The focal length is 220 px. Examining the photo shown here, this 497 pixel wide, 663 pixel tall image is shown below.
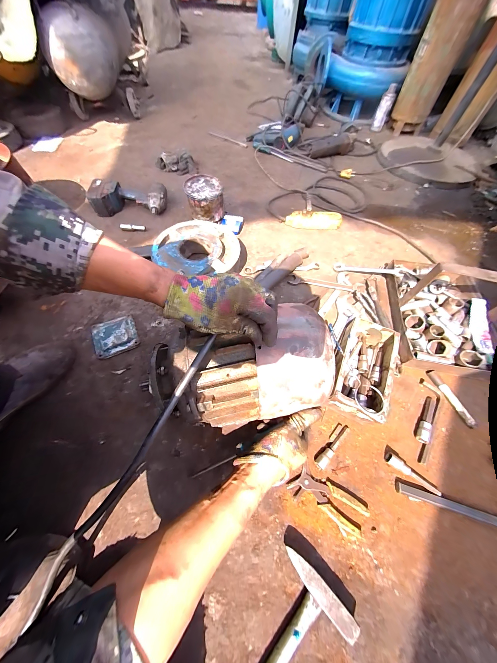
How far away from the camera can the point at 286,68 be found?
172.3 cm

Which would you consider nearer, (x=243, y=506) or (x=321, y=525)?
(x=243, y=506)

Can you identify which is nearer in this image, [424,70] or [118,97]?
[424,70]

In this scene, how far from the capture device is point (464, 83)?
100.3cm

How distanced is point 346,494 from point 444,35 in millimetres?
1648

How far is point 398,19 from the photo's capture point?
40.65 inches

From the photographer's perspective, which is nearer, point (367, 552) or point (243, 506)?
point (243, 506)

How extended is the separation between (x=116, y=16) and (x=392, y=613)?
2.156 meters

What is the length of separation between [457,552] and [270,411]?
409mm

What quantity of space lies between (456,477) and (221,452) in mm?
457

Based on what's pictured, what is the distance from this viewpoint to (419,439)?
0.457 meters

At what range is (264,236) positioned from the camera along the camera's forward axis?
0.760m

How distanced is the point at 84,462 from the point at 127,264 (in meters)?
0.401

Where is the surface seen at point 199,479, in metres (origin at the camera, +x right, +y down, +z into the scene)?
(-0.090, 0.271, 0.410)

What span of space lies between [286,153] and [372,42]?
69.3 cm

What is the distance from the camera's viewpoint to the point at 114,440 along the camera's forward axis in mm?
445

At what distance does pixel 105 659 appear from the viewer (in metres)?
0.177

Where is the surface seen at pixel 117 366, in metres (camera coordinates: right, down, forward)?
(-0.300, 0.081, 0.514)

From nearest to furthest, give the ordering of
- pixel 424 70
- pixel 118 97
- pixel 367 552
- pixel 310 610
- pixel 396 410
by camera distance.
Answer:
pixel 310 610, pixel 367 552, pixel 396 410, pixel 424 70, pixel 118 97

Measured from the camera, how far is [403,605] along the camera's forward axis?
13.76 inches

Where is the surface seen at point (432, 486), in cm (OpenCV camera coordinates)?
(34.2, 28.9, 41.6)

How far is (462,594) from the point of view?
35.8cm

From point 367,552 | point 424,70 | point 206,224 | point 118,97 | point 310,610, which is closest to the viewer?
point 310,610
